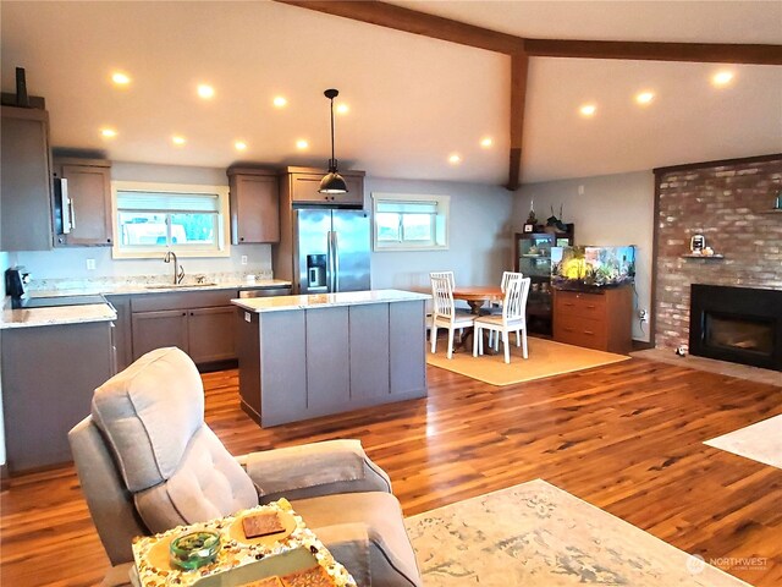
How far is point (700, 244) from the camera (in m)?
6.004
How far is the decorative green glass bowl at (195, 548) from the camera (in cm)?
120.3
